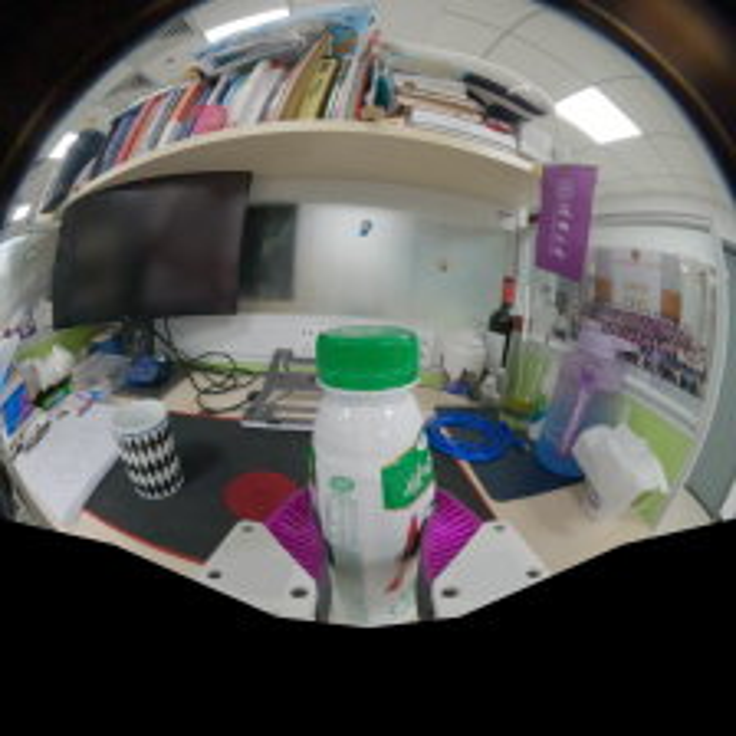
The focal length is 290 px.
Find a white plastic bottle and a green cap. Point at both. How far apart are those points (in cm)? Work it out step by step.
White plastic bottle: at (372, 468), depth: about 9.0 cm
Green cap: at (349, 359), depth: about 8.7 cm
Gap in the image plane: about 3.6 cm
Depth gap = 9.0 - 8.7 = 0.3 cm
Distance = sqrt(gap in the image plane^2 + depth gap^2) = sqrt(3.6^2 + 0.3^2) = 3.6 cm
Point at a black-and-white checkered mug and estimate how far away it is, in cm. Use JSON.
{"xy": [142, 432], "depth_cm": 21.5}
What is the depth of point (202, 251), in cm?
49.2
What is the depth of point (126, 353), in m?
0.521
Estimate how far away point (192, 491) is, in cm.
26.7
